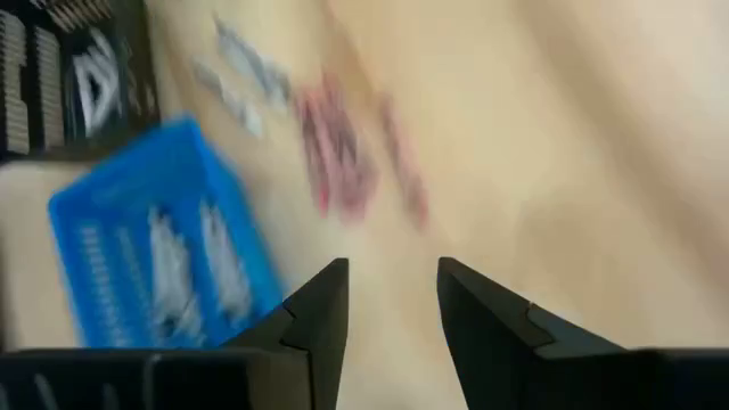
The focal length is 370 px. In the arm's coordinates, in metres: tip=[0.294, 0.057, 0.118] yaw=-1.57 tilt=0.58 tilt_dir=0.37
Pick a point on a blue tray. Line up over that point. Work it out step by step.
Blue tray: at (168, 172)
Spot straight below the gripper: (425, 273)
Offset right in the image ≈ -0.170 m
Offset up in the image ≈ 0.067 m
Image right, in the arm's axes = (cos(yaw), sin(yaw)) = (cos(-1.57), sin(-1.57)) = (0.001, -1.000)
Image up, in the arm's axes = (-sin(yaw), cos(yaw)) = (1.000, 0.001)
Move = offset right × image right + offset up × image up = -0.170 × (0.001, -1.000) + 0.067 × (1.000, 0.001) = (0.067, 0.170) m
Target = tip + move = (0.294, 0.057) + (0.067, 0.170) = (0.361, 0.227) m
Distance to move = √(0.067² + 0.170²) = 0.183 m
Lined up to begin with (within 0.02 m)? 0.183 ≥ 0.02, so no
